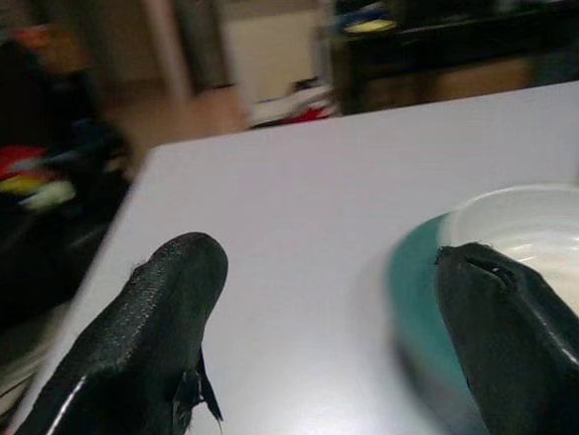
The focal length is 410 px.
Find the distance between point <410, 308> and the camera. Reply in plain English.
Measured from the camera, point <410, 308> is 26.4cm away.
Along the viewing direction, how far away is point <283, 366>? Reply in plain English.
The z-distance from the camera to point <283, 366> is 28.0cm.
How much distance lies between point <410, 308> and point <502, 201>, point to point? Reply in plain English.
As the crow flies, point <410, 308> to point <502, 201> is 9.3cm.
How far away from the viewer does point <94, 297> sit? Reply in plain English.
Point <94, 297> appears at a camera distance of 37.3cm.
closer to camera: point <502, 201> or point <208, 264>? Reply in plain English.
Point <502, 201> and point <208, 264> differ in depth, and the closer of them is point <208, 264>.
